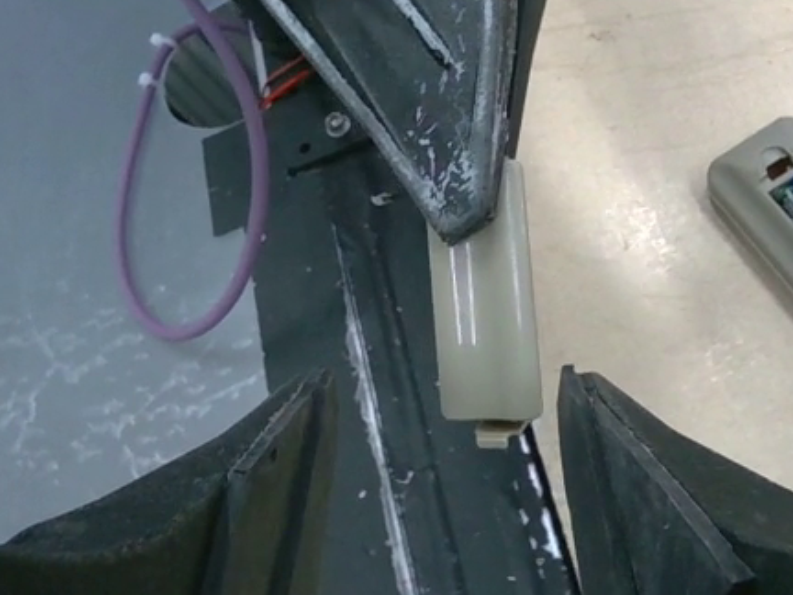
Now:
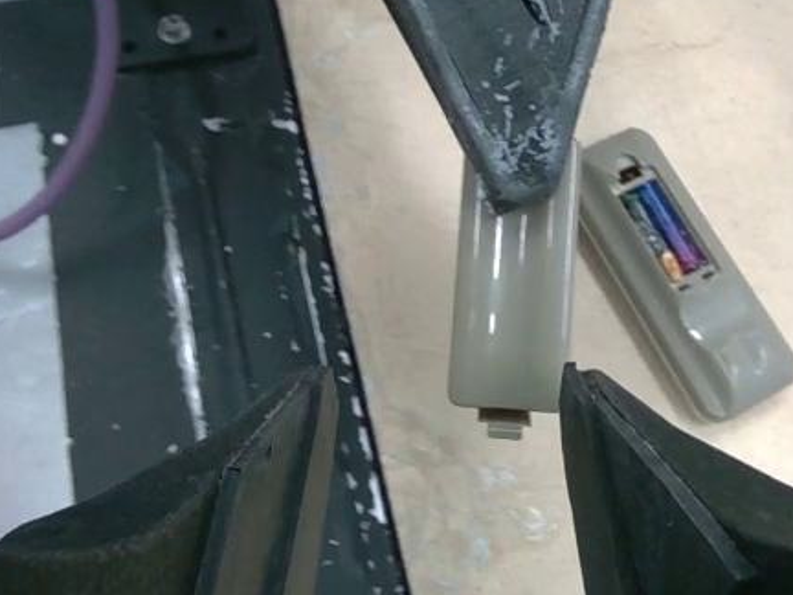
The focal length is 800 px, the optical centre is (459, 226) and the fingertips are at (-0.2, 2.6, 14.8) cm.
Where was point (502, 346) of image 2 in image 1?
[472, 360]
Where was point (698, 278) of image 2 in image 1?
out of view
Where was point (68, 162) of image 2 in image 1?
[244, 253]
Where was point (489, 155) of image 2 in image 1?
[420, 195]
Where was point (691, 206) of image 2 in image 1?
out of view
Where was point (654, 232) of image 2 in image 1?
out of view
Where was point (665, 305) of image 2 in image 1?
out of view
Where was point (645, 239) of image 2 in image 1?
out of view
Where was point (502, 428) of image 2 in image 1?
[493, 438]
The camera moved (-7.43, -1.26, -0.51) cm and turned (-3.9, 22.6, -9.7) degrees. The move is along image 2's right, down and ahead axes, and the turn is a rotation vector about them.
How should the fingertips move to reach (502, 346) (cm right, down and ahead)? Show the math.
In image 1: (472, 360)
Lens distortion: small
Corrected for the turn = (472, 360) rotated by (3.9, -22.6, 9.7) degrees = (123, 285)
Disparity in x = 123 - 502 = -379 px
Pixels from centre = 123 - 459 = -336 px
Depth = (focal length * move right - pixels from centre * move ahead) / disparity = (800 * (-7.43) - (-336) * (-0.51)) / (-379) = (-5944 - 171.36) / (-379) = -6115.36 / (-379) = 16.1 cm
Right of the camera = (x - centre x) * depth / focal length = (502 - 459) * 16.1 / 800 = 0.9 cm
Down from the camera = (y - centre y) * depth / focal length = (346 - 226) * 16.1 / 800 = 2.4 cm
From the fingertips = (right, down, depth) - fingertips = (0.9, 2.4, 16.1) - (-0.2, 2.6, 14.8) = (1.1, -0.2, 1.3) cm
Between the fingers? maybe
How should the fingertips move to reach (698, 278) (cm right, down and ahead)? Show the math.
In image 1: out of view, so can't triangulate
Estimated depth ~ 34.0 cm
Right of the camera = (x - centre x) * depth / focal length = (698 - 459) * 34.0 / 800 = 10.2 cm
Down from the camera = (y - centre y) * depth / focal length = (278 - 226) * 34.0 / 800 = 2.2 cm
From the fingertips = (right, down, depth) - fingertips = (10.2, 2.2, 34.0) - (-0.2, 2.6, 14.8) = (10.4, -0.4, 19.2) cm
Between the fingers? no
